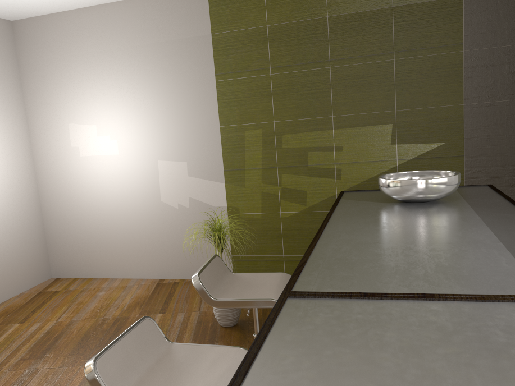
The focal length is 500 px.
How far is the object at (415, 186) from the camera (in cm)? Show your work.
Edges: (379, 187), (460, 183)
Real span ≈ 32.8 cm
Span in the image = √((460 - 379)² + (187 - 183)²) = 81 px
Distance = focal length × real span / span in the image = 500 × 32.8 / 81 = 202.5 cm
